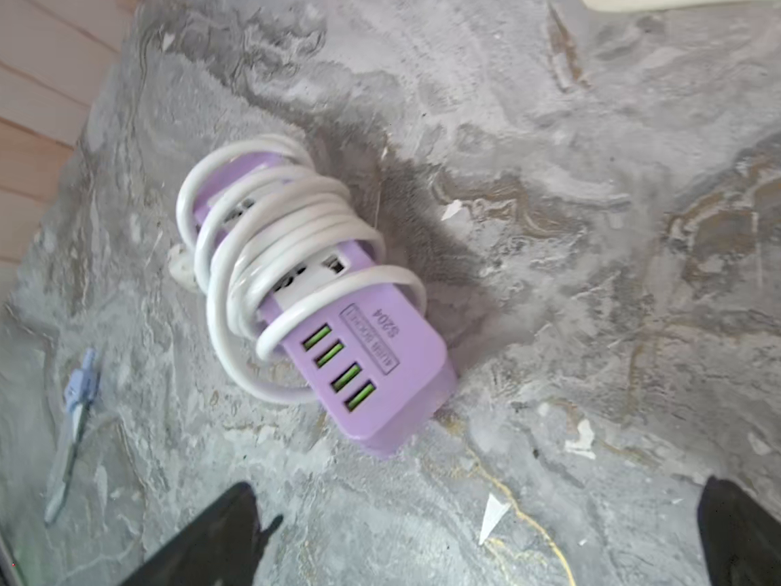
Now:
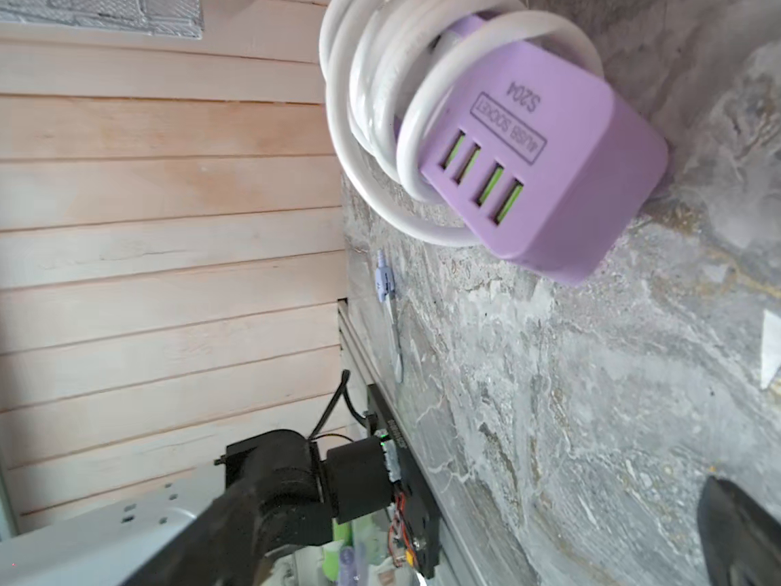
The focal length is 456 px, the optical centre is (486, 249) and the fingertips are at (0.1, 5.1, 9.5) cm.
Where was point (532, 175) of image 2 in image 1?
[385, 382]
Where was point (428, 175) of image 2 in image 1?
[289, 348]
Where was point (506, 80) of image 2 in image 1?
[375, 306]
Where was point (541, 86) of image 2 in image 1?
[399, 321]
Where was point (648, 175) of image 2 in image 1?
[445, 393]
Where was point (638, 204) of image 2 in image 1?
[434, 410]
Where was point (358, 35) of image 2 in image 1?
[264, 216]
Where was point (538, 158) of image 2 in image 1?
[391, 372]
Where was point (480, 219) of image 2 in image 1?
[336, 402]
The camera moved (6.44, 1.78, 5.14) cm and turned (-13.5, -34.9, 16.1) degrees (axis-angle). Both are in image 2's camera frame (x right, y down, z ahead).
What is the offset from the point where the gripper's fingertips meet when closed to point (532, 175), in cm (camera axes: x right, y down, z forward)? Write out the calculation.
In image 1: (385, 382)
Lens distortion: small
With the camera's turn undone = (385, 382) rotated by (13.5, 34.9, -16.1) degrees = (698, 257)
Parallax in x = 698 − 532 = 166 px
Pixels from centre = 698 − 486 = 212 px
Depth = (focal length × move right − pixels from centre × move ahead) / parallax = (456 × 6.44 − 212 × 5.14) / 166 = (2936.64 − 1089.68) / 166 = 1846.96 / 166 = 11.1 cm
Right of the camera = (x − centre x) × depth / focal length = (532 − 486) × 11.1 / 456 = 1.1 cm
Down from the camera = (y − centre y) × depth / focal length = (175 − 249) × 11.1 / 456 = -1.8 cm
From the fingertips = (right, down, depth) − fingertips = (1.1, -1.8, 11.1) − (0.1, 5.1, 9.5) = (1.0, -6.9, 1.6) cm
If I closed now, would that point be between the fingertips? no
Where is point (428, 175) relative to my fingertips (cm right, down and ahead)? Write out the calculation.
In image 1: (289, 348)
Lens distortion: small
With the camera's turn undone = (289, 348) rotated by (13.5, 34.9, -16.1) degrees = (596, 243)
Parallax in x = 596 − 428 = 168 px
Pixels from centre = 596 − 486 = 110 px
Depth = (focal length × move right − pixels from centre × move ahead) / parallax = (456 × 6.44 − 110 × 5.14) / 168 = (2936.64 − 565.4) / 168 = 2371.24 / 168 = 14.1 cm
Right of the camera ≈ -1.8 cm
Down from the camera ≈ -2.1 cm
From the fingertips = (right, down, depth) − fingertips = (-1.8, -2.1, 14.1) − (0.1, 5.1, 9.5) = (-1.9, -7.2, 4.6) cm
If I closed now, would that point be between the fingertips? no
